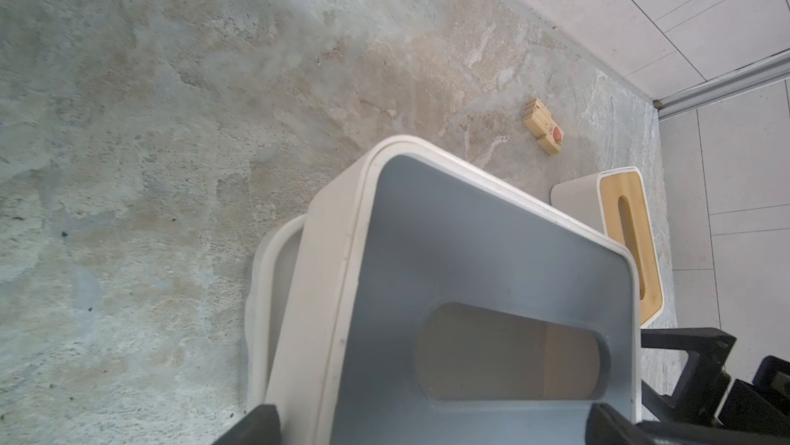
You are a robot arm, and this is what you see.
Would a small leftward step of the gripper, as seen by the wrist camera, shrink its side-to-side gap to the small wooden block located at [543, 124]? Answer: No
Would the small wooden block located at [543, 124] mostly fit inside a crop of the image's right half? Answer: Yes
